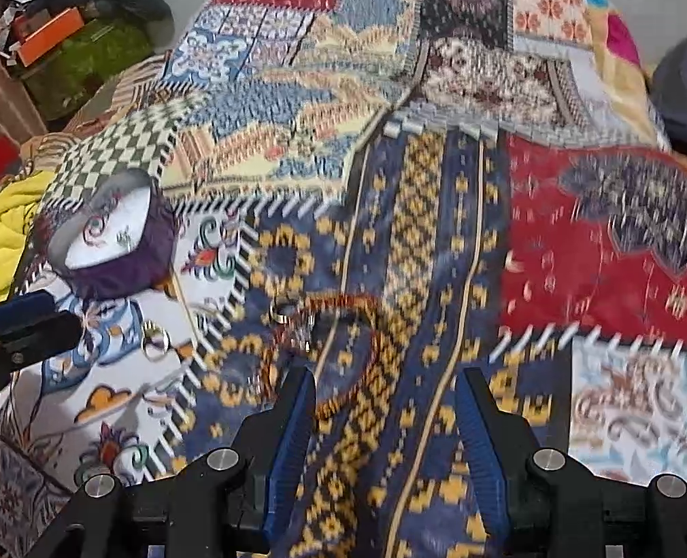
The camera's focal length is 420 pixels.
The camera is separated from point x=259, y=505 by seven centimetres.
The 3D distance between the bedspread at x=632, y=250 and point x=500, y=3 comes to fifty-six centimetres.
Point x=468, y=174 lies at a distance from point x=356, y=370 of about thirteen centimetres.
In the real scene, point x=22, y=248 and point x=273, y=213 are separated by forty-seven centimetres, point to point.
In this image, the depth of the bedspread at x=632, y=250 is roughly seventeen centimetres.
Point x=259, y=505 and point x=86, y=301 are twenty-six centimetres apart.
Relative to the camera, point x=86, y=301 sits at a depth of twenty-six centimetres.
